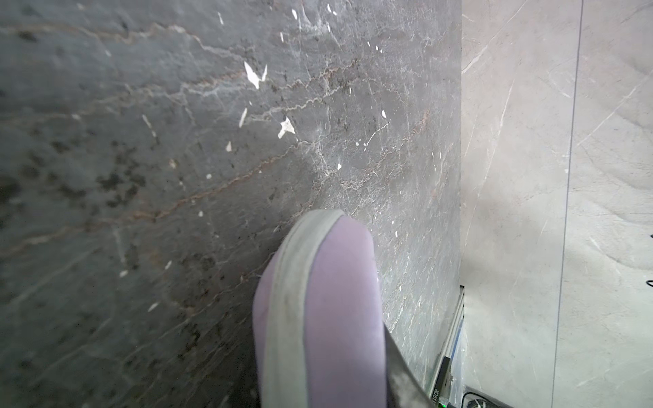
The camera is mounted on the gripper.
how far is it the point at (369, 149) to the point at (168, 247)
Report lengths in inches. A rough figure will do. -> Around 6 in, point to point.
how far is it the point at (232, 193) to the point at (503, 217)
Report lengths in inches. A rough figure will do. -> Around 24 in, point to point.
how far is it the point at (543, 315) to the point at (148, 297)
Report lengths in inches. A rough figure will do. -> Around 28 in, point to point.
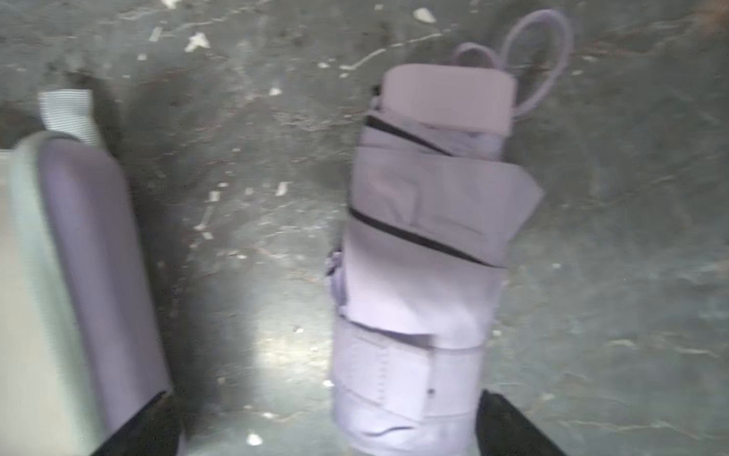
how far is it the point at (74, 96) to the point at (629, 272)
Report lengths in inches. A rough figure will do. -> Around 12 in, point to point.
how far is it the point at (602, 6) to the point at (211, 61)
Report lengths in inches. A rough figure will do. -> Around 7 in, point to point.
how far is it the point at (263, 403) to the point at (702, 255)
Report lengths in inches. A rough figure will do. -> Around 9 in, point to point.
